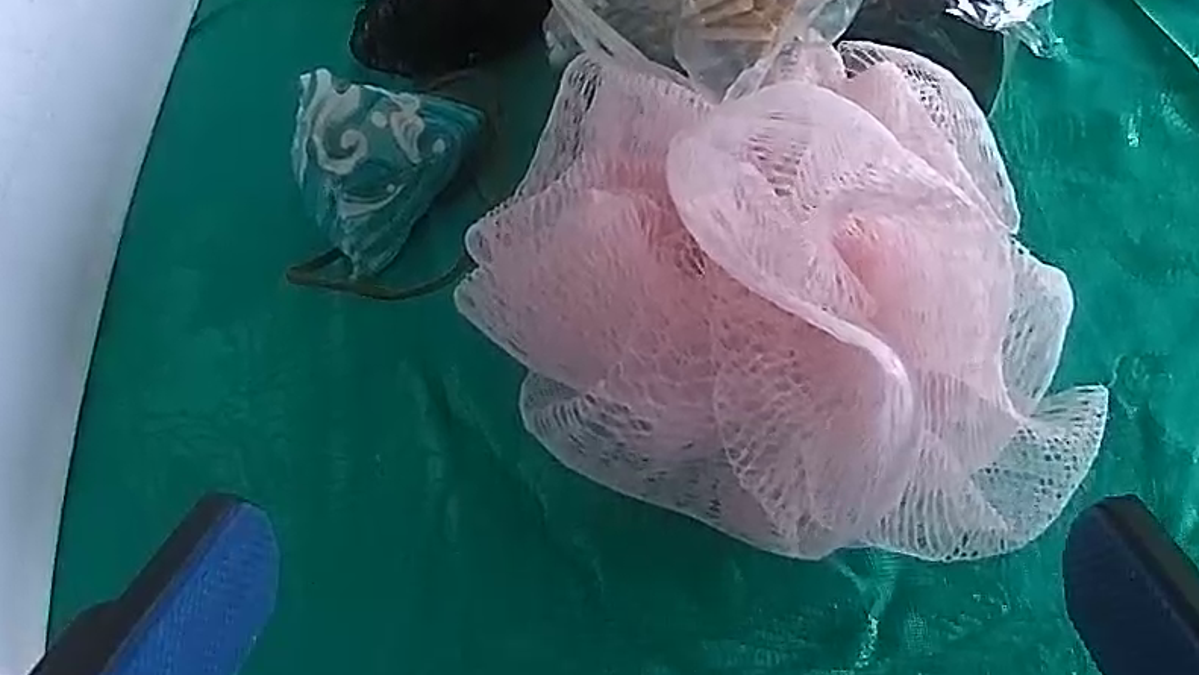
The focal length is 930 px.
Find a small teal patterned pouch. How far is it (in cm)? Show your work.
Position in the image: (366, 172)
Endpoints: (352, 279), (395, 90)
Apparent size = √((395 - 352)² + (279 - 90)²) = 194 px
Real size ≈ 5.4 cm
Depth = focal length × real size / apparent size = 930 × 5.4 / 194 = 25.9 cm
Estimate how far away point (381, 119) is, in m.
0.243
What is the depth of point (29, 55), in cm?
23.3
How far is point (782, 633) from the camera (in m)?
0.178
